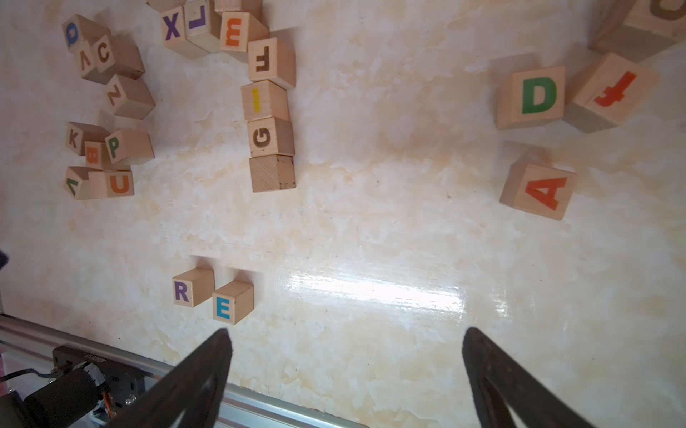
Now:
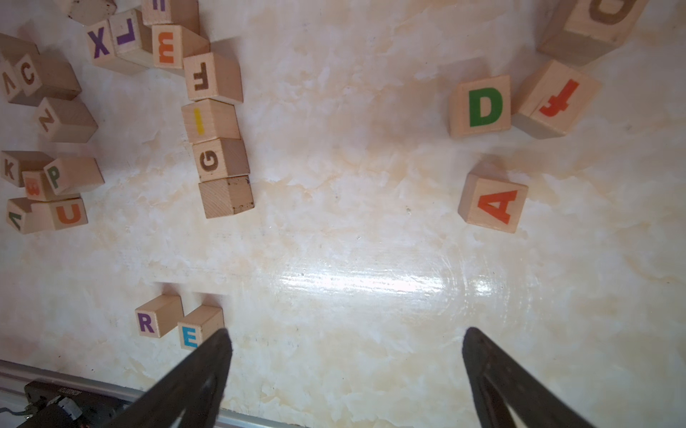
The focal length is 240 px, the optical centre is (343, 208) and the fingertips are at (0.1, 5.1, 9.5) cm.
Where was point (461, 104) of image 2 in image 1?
[513, 93]
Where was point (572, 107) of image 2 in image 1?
[628, 98]
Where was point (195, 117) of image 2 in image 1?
[253, 96]
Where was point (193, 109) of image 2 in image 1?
[252, 89]
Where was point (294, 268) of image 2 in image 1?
[329, 249]
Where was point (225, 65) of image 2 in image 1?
[285, 51]
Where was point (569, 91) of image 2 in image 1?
[626, 82]
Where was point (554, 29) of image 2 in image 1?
[611, 25]
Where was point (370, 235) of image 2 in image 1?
[408, 221]
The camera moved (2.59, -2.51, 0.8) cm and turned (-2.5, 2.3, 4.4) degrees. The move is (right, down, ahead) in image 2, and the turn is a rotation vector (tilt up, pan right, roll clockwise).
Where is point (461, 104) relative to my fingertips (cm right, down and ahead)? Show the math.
In image 1: (513, 93)
Lens distortion: small
Without the rotation = (513, 93) rotated by (2.5, -2.3, -4.4) degrees = (493, 71)
Shift in y = 71 - 104 = -33 px
Pixels from centre = 71 - 208 = -137 px
Depth = (focal length * move down - pixels from centre * move ahead) / shift = (240 * (-2.51) - (-137) * 0.8) / (-33) = (-602.4 - (-109.6)) / (-33) = -492.8 / (-33) = 14.9 cm
Right of the camera ≈ 7.3 cm
Down from the camera ≈ -6.0 cm
Offset = (right, down, depth) - fingertips = (7.3, -6.0, 14.9) - (0.1, 5.1, 9.5) = (7.2, -11.1, 5.4) cm
Between the fingers? no
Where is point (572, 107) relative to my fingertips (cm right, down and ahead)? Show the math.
In image 1: (628, 98)
Lens distortion: small
Without the rotation = (628, 98) rotated by (2.5, -2.3, -4.4) degrees = (603, 69)
Shift in y = 69 - 107 = -38 px
Pixels from centre = 69 - 208 = -139 px
Depth = (focal length * move down - pixels from centre * move ahead) / shift = (240 * (-2.51) - (-139) * 0.8) / (-38) = (-602.4 - (-111.2)) / (-38) = -491.2 / (-38) = 12.9 cm
Right of the camera ≈ 12.4 cm
Down from the camera ≈ -5.1 cm
Offset = (right, down, depth) - fingertips = (12.4, -5.1, 12.9) - (0.1, 5.1, 9.5) = (12.3, -10.2, 3.4) cm
Between the fingers? no
